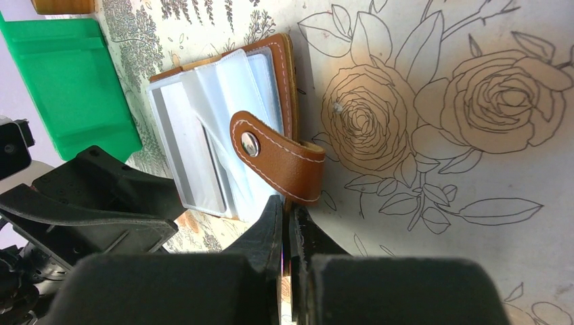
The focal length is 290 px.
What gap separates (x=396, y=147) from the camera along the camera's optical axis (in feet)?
0.323

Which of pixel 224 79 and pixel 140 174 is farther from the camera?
pixel 140 174

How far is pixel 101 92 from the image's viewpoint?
0.316 m

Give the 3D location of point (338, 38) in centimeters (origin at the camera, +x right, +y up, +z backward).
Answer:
(1.7, 4.4, -10.0)

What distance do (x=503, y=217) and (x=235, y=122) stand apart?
0.339 ft

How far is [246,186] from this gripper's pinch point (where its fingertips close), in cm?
2.8

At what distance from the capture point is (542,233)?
0.076m

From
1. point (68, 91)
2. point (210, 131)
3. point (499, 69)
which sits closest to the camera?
point (499, 69)

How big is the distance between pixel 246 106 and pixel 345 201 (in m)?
0.062

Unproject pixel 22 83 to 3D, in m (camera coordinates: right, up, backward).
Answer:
(-0.553, 0.170, -0.600)

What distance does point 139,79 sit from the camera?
0.274 m

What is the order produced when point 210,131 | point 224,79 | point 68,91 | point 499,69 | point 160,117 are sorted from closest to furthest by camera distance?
point 499,69, point 224,79, point 210,131, point 160,117, point 68,91

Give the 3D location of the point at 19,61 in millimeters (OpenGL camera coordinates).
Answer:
(-249, 97, -268)

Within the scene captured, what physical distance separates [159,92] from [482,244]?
0.631ft

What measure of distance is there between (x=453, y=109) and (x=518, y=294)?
0.058 m

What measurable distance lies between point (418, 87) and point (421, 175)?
0.028 meters

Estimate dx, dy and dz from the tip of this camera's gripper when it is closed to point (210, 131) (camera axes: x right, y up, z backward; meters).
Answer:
(-0.043, 0.037, -0.013)

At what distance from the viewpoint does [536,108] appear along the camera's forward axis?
0.222ft

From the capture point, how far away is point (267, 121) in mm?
128

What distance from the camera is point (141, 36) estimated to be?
0.760 feet

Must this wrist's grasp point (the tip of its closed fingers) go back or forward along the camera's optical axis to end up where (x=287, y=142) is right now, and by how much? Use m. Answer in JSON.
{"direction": "back", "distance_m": 0.037}

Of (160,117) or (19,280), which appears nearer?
(160,117)

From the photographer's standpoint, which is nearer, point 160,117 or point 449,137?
point 449,137

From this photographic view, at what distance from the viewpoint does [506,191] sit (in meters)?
0.078

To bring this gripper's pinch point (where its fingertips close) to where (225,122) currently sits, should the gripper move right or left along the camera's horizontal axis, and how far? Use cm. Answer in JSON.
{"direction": "left", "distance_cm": 3.3}

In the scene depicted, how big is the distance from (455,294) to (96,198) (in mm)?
291

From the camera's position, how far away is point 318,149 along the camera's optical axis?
0.361 feet
